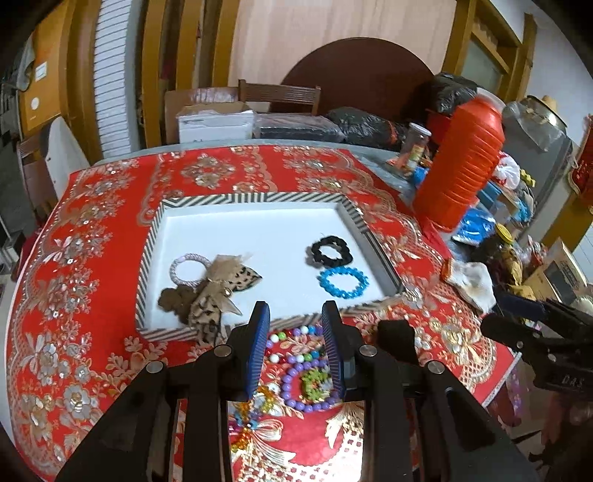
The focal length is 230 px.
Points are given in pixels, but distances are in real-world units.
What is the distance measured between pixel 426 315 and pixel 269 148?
22.29 inches

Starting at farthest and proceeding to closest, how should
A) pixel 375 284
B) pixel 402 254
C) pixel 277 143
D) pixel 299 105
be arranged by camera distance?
1. pixel 299 105
2. pixel 277 143
3. pixel 402 254
4. pixel 375 284

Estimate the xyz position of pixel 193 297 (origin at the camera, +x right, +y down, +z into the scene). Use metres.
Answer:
(-0.115, 0.054, 0.231)

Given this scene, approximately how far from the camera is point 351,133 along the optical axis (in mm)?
846

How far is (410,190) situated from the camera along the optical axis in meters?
0.601

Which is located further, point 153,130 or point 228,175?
point 153,130

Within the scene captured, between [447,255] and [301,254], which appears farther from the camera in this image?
[447,255]

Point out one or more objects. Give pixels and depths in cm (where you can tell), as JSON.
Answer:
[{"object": "pale hair ring", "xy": [208, 278]}, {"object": "blue bead bracelet", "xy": [343, 282]}, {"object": "red patterned cloth", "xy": [92, 259]}, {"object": "purple bead bracelet", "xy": [296, 386]}, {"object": "white tray", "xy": [259, 237], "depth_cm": 34.6}, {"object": "black scrunchie", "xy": [329, 252], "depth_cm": 35.2}]

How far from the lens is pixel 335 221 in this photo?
410 millimetres

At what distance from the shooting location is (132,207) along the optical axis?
1.158ft

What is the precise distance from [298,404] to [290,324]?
0.088 metres

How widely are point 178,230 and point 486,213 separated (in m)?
0.683

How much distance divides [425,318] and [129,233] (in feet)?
1.617

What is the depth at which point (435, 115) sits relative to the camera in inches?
34.79

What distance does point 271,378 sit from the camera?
211 mm

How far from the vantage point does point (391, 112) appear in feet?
3.858

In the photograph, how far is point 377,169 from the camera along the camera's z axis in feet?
2.134

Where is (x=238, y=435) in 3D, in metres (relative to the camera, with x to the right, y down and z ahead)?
(-0.055, 0.178, 0.159)
